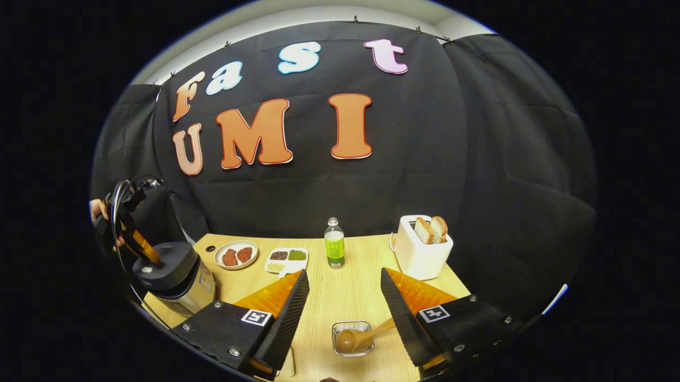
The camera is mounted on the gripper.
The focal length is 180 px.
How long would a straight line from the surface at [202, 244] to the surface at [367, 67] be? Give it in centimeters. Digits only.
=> 128.2
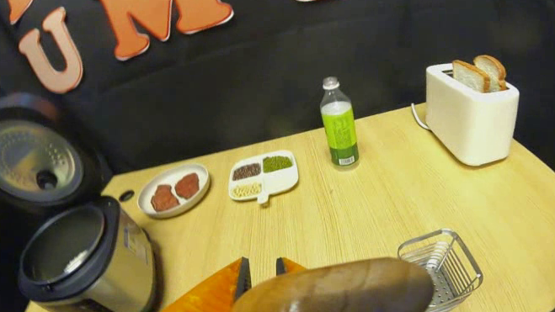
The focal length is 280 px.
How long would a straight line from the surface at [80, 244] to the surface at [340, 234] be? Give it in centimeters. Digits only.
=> 43.6
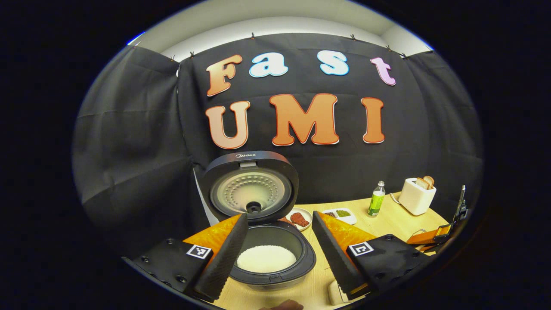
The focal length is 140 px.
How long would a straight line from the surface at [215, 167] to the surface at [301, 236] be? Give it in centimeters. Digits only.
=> 30.0
